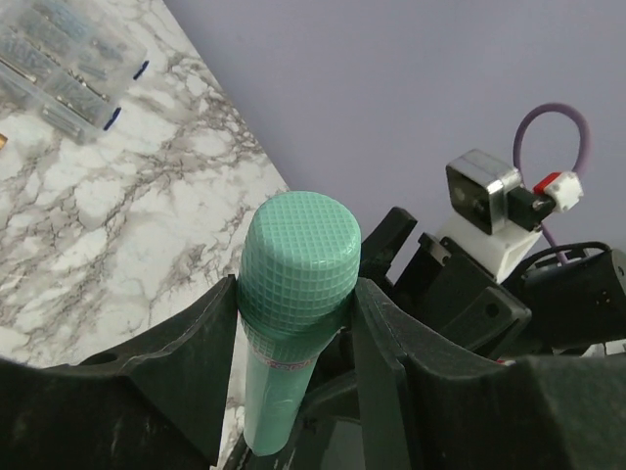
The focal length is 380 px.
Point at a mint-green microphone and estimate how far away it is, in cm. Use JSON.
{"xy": [298, 271], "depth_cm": 11.7}
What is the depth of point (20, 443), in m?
0.040
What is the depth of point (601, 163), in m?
0.629
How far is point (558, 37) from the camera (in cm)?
57.6
